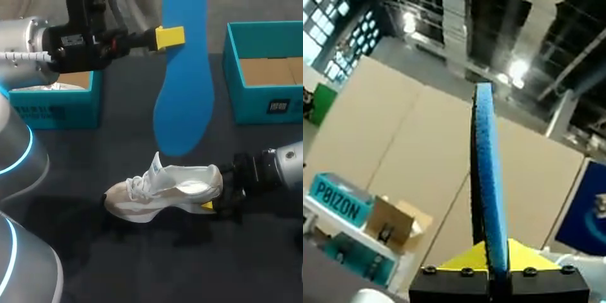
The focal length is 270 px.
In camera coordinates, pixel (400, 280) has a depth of 1.56 meters.
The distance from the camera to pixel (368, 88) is 2.51 meters.
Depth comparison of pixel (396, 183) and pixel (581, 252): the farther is pixel (396, 183).
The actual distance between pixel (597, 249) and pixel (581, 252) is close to 0.12 meters.
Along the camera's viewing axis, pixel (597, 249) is 1.59 meters out.
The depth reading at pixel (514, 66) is 7.39 meters.
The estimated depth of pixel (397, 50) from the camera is 8.88 meters.
